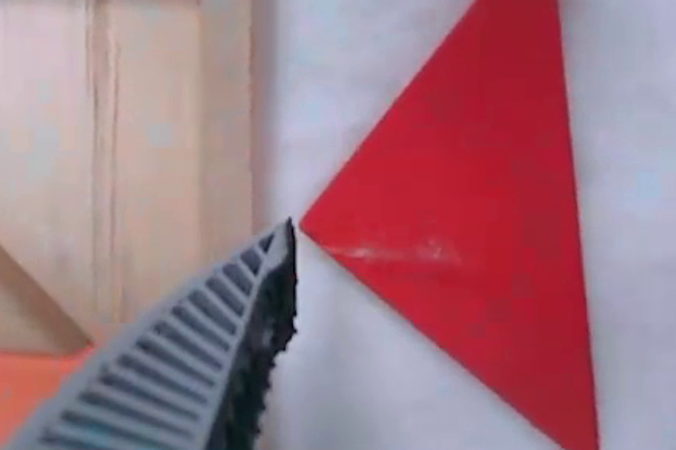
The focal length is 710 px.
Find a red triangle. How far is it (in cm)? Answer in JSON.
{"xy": [485, 201], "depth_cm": 12.2}
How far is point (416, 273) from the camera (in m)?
0.126
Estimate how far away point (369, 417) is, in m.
0.137
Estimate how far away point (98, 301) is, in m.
0.144
